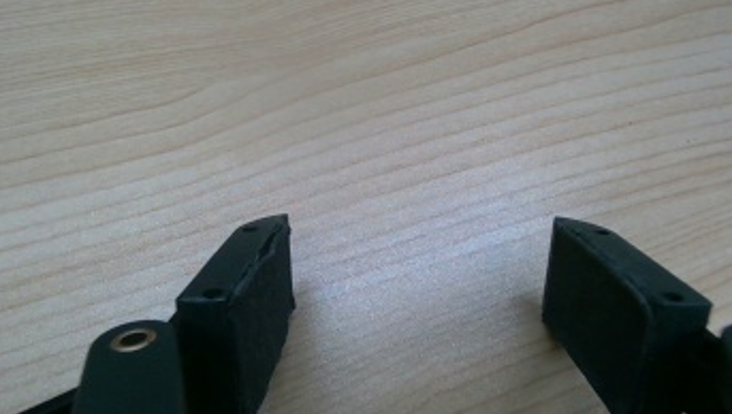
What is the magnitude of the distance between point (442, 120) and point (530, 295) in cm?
5.8

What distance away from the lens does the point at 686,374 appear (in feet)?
0.206

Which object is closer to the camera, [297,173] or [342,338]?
[342,338]

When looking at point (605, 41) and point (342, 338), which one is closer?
point (342, 338)

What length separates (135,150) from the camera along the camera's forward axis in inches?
5.28

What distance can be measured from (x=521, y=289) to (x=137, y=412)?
0.087 m

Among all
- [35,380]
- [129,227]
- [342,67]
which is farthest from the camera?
[342,67]

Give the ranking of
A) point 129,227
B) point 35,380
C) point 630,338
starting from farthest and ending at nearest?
point 129,227 > point 35,380 > point 630,338

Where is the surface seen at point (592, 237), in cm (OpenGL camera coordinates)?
(4.0, -0.5, -8.0)

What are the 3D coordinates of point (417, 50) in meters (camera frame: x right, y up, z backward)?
(0.017, 0.052, -0.156)

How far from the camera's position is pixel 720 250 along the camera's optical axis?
0.115 metres

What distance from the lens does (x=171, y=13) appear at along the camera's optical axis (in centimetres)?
16.7

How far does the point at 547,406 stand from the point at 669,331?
1.67 inches

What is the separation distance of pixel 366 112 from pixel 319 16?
4.8 centimetres

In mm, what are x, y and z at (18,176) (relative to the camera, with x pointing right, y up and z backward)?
(-96, 9, -130)

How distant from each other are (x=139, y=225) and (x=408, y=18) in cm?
11.1

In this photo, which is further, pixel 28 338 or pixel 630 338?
pixel 28 338

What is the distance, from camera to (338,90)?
0.146 m

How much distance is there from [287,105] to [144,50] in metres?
0.056

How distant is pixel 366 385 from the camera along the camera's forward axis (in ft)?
0.326

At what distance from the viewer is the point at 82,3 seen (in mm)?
170

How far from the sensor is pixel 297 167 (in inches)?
5.14

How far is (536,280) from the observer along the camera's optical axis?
0.111 meters
